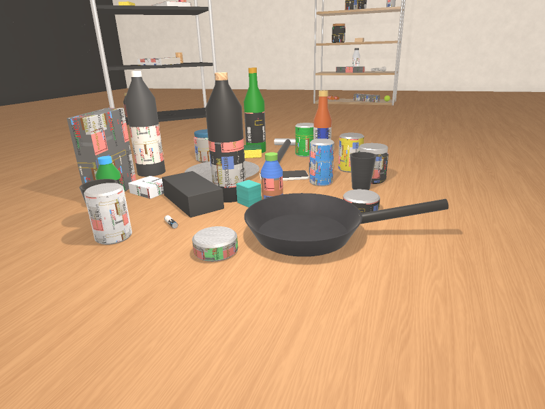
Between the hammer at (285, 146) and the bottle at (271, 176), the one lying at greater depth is the hammer.
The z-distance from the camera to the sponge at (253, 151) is 1.335 m.
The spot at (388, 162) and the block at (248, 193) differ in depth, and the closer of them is the block at (248, 193).
